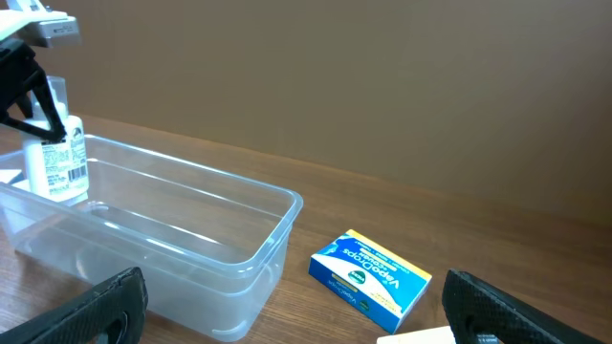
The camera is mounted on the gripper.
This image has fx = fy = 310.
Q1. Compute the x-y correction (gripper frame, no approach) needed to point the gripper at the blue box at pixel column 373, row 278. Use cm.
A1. The sideways and vertical offset from the gripper's axis to the blue box at pixel column 373, row 278 is 7.4 centimeters to the right and 17.0 centimeters down.

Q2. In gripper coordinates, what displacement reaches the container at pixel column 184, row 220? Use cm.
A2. Shift 15.5 centimeters to the left, 15.1 centimeters down and 26.2 centimeters forward.

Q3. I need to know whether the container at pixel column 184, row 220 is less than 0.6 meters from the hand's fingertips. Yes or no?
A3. yes

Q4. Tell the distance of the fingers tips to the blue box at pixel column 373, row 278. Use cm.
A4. The gap is 25.9 centimeters.

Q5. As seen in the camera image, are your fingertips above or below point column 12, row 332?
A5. The fingertips appear above point column 12, row 332 in the camera image.

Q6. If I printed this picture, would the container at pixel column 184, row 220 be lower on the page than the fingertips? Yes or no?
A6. No.

